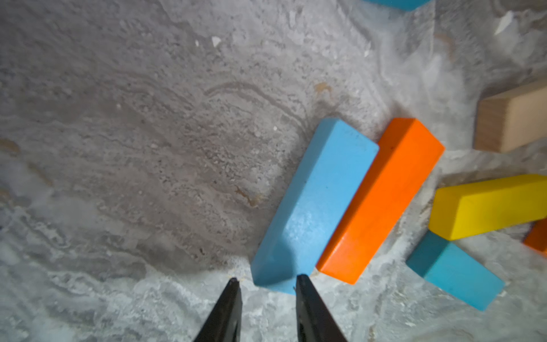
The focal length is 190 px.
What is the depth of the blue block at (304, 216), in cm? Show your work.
Physical size ≈ 8.3 cm
Endpoints: (267, 287), (353, 128)
Size in pixels = √((353 − 267)² + (287 − 128)²) = 181 px
Depth = focal length × physical size ÷ size in pixels = 190 × 8.3 ÷ 181 = 8.7 cm
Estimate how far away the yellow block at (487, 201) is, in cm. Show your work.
Physical size ≈ 3.2 cm
Endpoints: (484, 181), (492, 230)
Size in pixels = √((492 − 484)² + (230 − 181)²) = 50 px
Depth = focal length × physical size ÷ size in pixels = 190 × 3.2 ÷ 50 = 12.2 cm
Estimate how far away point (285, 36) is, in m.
0.082
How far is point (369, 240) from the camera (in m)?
0.106
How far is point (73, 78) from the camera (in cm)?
7.0
